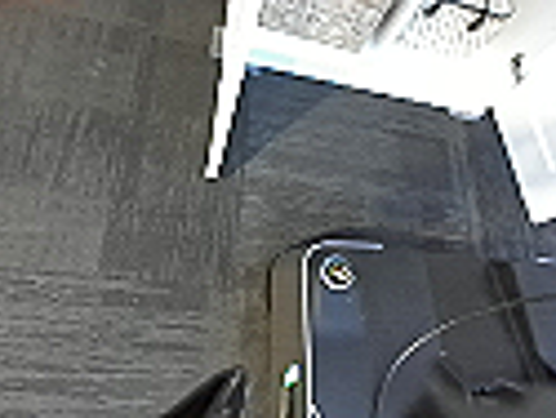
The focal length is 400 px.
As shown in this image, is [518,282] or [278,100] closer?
[518,282]

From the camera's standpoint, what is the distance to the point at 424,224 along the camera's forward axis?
3.414 feet

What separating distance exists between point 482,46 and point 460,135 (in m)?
0.250

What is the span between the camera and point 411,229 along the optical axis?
3.363 ft

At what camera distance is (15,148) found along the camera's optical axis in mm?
846

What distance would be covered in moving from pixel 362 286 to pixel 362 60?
26.19 inches

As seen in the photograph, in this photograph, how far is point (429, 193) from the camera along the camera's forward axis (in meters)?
1.080

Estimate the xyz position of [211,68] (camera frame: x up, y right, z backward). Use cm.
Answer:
(35.9, -17.0, -103.8)

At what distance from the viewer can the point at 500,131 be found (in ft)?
4.071

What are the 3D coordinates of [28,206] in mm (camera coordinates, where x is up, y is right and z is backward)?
(4, -495, -810)

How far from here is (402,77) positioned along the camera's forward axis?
1.100 m

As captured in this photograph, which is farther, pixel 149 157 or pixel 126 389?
pixel 149 157

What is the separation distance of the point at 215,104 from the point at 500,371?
0.826m

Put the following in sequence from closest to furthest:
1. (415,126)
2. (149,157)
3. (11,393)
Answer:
(11,393) → (149,157) → (415,126)

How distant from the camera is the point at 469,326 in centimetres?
68.2

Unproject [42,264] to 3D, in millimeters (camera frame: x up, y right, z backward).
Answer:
(-107, -452, -779)

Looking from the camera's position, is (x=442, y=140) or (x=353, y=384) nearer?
(x=353, y=384)

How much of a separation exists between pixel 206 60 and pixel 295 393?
834mm

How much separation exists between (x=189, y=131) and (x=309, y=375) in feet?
2.089

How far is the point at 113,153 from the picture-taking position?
893 mm

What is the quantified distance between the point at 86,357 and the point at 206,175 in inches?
16.84

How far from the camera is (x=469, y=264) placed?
0.763 meters

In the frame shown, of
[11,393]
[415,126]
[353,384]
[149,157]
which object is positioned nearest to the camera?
[353,384]
